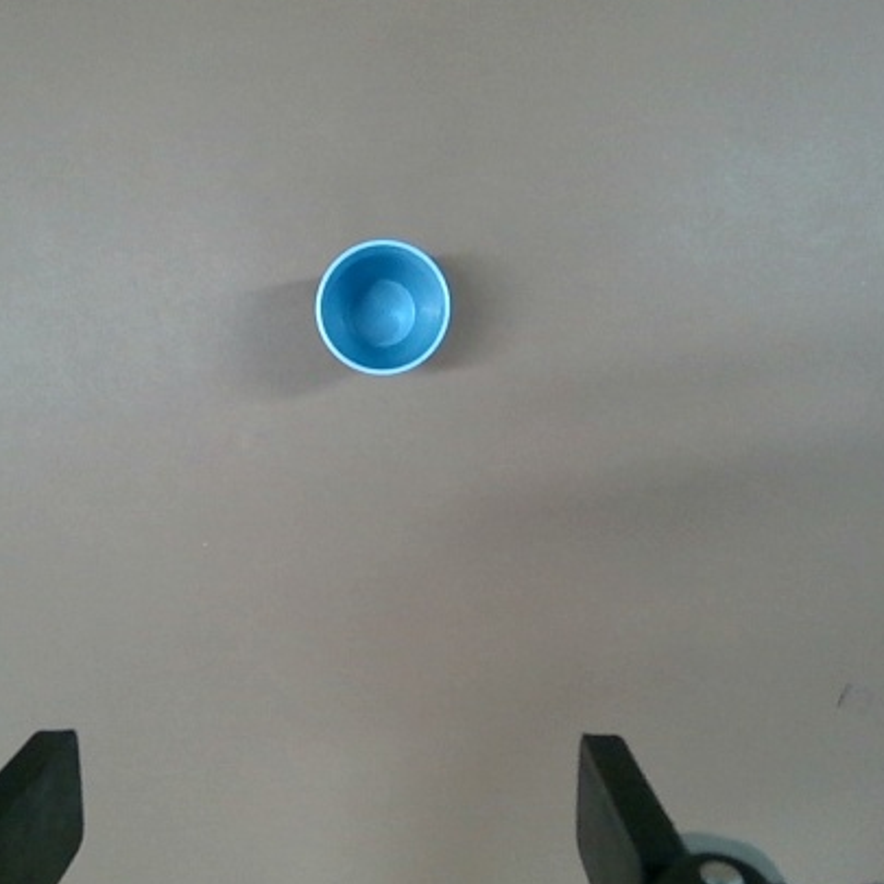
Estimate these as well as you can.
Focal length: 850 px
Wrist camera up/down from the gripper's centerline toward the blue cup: up
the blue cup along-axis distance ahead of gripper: 423 millimetres
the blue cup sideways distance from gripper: right 10 millimetres
